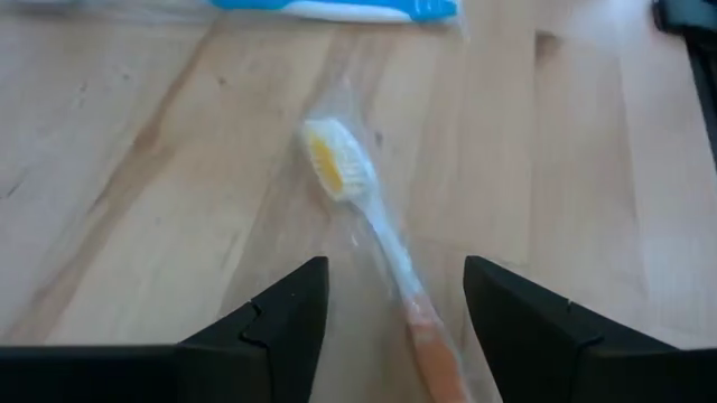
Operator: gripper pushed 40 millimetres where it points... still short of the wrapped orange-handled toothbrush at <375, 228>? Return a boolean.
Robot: false
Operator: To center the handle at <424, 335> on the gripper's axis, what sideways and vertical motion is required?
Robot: 9 millimetres to the right, 21 millimetres down
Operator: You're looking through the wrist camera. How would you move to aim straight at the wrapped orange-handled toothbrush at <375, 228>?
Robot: 5 millimetres to the left, 5 millimetres up
